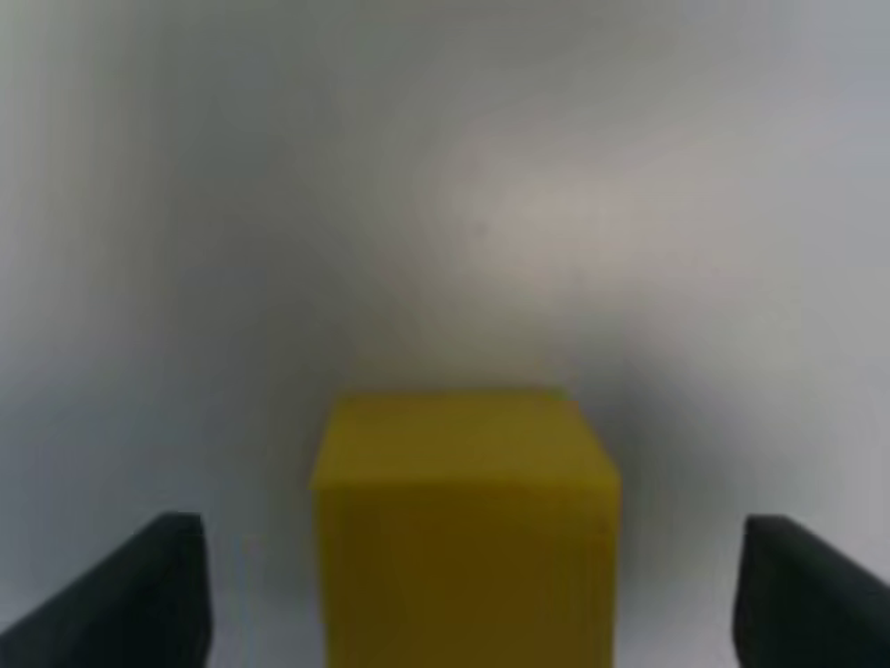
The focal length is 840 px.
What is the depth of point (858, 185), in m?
0.138
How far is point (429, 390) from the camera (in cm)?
14.4
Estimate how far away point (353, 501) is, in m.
0.113
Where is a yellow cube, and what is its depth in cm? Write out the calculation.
Position in the image: (467, 507)
Endpoints: (317, 529), (618, 529)
Apparent size = 618 − 317 = 301 px
True size ≈ 4.0 cm
Distance = focal length × true size ÷ apparent size = 840 × 4.0 ÷ 301 = 11.2 cm
